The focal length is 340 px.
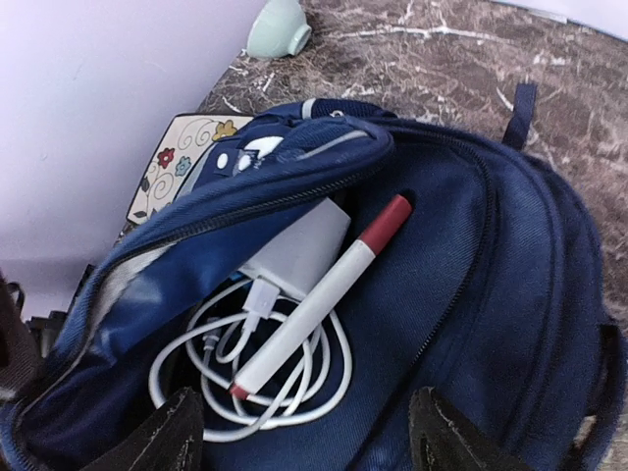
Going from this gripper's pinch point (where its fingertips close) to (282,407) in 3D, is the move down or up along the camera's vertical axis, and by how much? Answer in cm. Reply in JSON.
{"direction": "down", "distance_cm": 3.1}

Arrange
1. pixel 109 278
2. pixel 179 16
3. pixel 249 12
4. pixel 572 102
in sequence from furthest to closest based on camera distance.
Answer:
pixel 249 12
pixel 179 16
pixel 572 102
pixel 109 278

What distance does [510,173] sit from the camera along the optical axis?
0.458ft

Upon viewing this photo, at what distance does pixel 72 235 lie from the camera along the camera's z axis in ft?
1.720

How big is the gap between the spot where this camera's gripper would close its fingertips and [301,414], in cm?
6.0

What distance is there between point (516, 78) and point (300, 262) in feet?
1.135

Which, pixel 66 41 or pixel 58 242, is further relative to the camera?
pixel 58 242

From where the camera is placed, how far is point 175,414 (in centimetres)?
7.6

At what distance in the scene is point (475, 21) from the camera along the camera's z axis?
351 millimetres

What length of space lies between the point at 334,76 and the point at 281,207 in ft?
1.263

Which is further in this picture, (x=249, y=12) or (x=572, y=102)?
(x=249, y=12)

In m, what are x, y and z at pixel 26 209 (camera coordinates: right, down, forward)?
(-0.479, -0.046, 0.438)

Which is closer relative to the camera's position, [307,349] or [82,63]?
[307,349]

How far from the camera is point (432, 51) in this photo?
368mm

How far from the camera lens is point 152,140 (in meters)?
0.566

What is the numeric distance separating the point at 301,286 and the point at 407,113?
285 mm

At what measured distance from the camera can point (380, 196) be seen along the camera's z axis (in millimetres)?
176

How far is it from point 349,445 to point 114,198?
0.596 metres

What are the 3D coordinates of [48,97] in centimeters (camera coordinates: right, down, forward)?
(-40.5, -21.8, 39.2)

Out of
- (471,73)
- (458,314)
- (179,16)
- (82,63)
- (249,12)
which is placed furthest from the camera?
(249,12)

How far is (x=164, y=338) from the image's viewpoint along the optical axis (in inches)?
6.16

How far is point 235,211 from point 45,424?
10.8 cm

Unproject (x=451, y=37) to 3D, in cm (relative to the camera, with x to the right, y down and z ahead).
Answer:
(19.3, -26.1, 36.1)

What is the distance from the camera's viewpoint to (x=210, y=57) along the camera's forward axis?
1.880 feet

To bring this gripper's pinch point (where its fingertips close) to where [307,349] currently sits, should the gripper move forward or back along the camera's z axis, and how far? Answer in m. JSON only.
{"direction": "forward", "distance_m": 0.058}

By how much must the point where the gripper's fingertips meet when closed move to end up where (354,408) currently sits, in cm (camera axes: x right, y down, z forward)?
(2.2, 2.6, 4.4)
